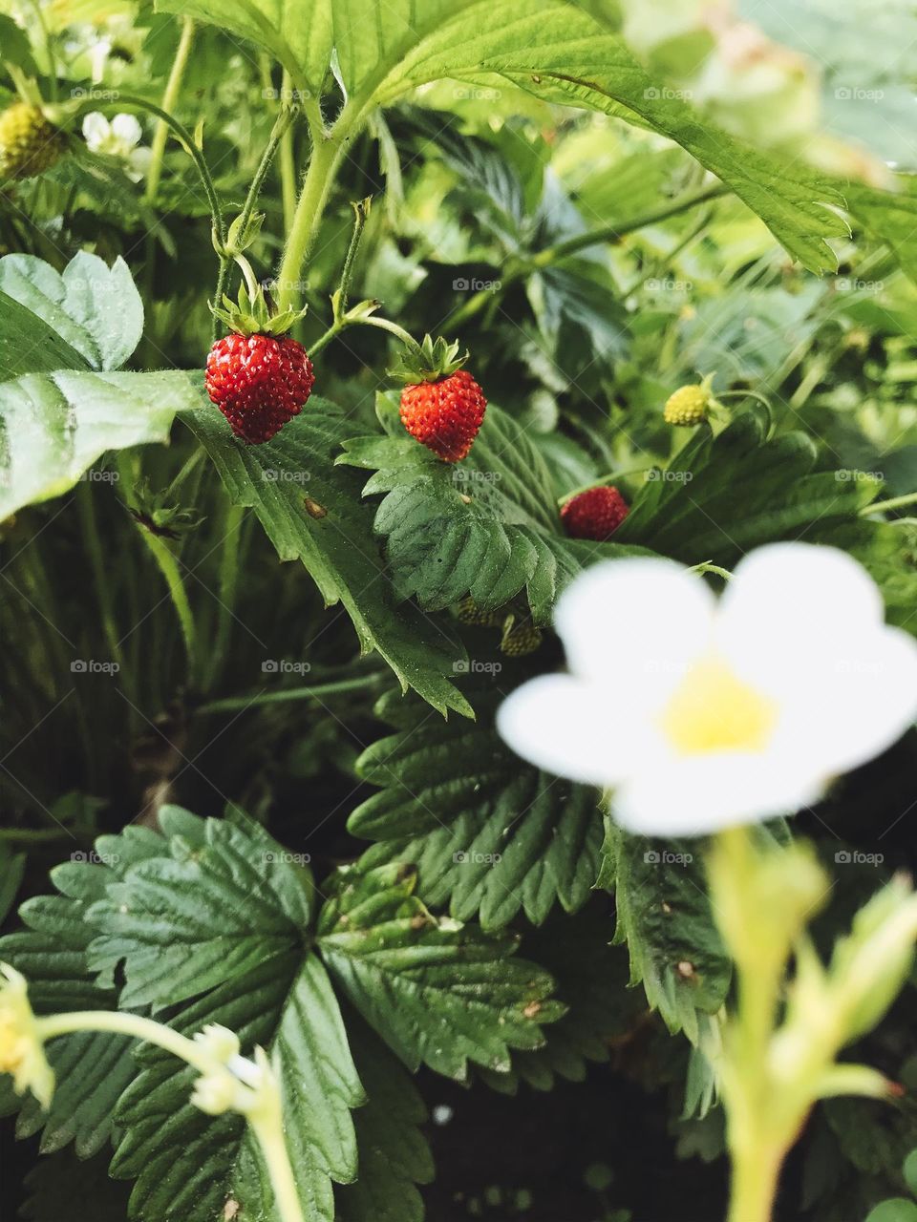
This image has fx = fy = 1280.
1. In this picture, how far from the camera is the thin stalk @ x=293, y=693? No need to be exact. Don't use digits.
Nineteen centimetres.
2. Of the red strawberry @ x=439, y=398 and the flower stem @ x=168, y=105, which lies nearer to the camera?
The red strawberry.
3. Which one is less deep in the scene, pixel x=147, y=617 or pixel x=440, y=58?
Pixel x=440, y=58.
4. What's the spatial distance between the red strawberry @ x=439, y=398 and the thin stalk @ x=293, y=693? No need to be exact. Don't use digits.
Six centimetres.
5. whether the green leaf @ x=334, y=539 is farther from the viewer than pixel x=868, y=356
No.
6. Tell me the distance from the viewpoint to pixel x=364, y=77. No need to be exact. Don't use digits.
Fifteen centimetres.
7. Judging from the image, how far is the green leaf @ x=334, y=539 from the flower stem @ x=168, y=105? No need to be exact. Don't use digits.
Eight centimetres.
